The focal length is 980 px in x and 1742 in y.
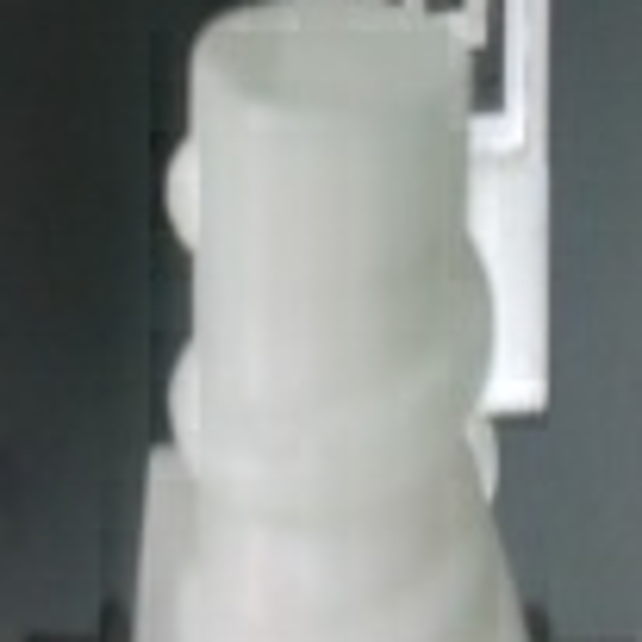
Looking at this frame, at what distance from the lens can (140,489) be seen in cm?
16.2

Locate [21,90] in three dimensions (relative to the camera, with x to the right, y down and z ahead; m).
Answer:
(-0.046, -0.020, 0.149)

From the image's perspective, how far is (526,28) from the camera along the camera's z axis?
4.72 inches

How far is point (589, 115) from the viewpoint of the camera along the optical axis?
153 mm

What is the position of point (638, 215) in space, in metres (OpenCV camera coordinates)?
(0.049, -0.009, 0.156)

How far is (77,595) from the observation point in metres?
0.17

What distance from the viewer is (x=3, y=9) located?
0.15 m

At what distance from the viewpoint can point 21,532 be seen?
0.534ft

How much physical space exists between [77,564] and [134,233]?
0.03 metres

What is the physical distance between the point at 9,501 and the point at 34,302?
2.0 centimetres

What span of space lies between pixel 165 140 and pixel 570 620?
8.0 cm

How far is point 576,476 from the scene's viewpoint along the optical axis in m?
0.17

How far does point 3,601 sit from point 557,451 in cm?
9.3

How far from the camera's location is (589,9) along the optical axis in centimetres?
15.0

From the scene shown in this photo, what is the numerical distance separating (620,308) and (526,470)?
0.02m

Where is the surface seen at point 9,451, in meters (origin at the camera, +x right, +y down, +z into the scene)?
(-0.051, 0.012, 0.160)

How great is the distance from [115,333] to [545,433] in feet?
0.23

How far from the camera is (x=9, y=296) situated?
15.5 centimetres
